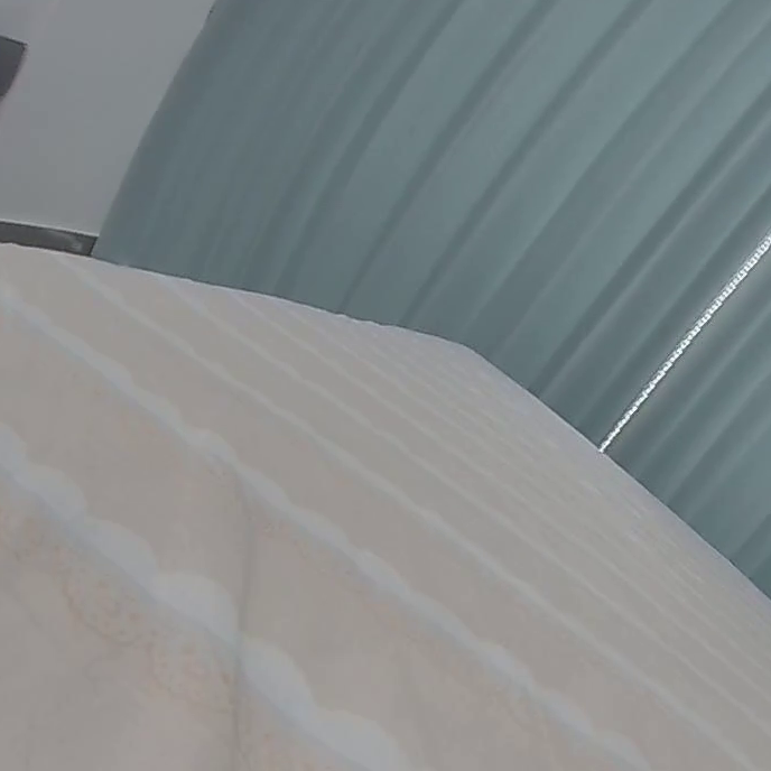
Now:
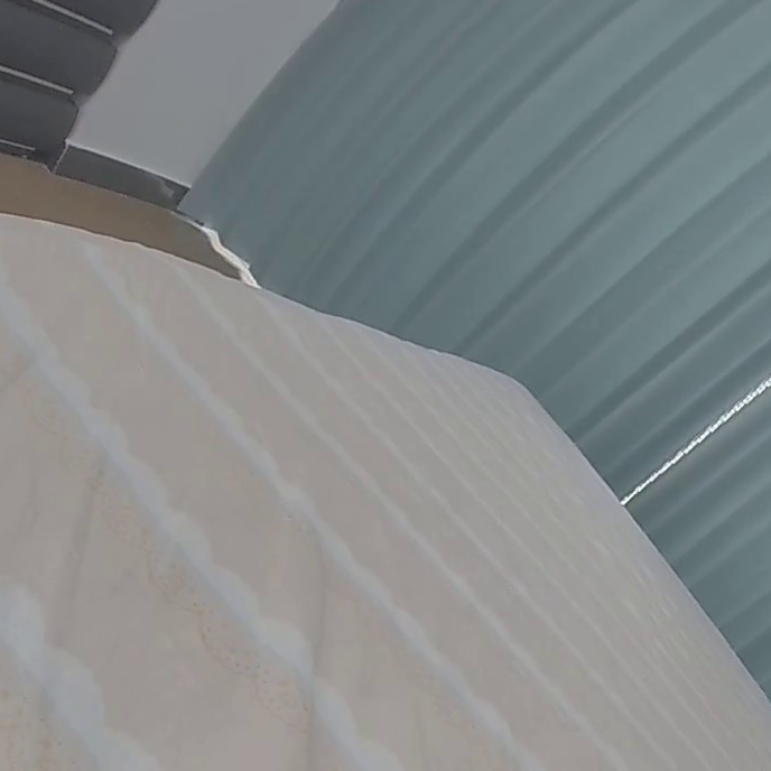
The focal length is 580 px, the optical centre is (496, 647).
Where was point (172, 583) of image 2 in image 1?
[26, 542]
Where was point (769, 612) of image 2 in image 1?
out of view
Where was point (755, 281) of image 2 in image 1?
[687, 197]
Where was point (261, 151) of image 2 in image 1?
[160, 181]
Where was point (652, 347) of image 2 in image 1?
[597, 285]
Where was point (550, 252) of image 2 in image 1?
[472, 212]
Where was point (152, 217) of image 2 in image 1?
hidden
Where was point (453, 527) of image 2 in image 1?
[415, 465]
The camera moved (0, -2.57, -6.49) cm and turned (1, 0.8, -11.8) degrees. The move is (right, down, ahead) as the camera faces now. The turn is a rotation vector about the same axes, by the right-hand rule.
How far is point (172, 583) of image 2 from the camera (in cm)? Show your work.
In image 1: (26, 542)
Lens distortion: too large to triangulate
Depth by eye ~ 18.4 cm
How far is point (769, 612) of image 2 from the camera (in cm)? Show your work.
In image 1: out of view, so can't triangulate
Depth by eye ~ 135.7 cm
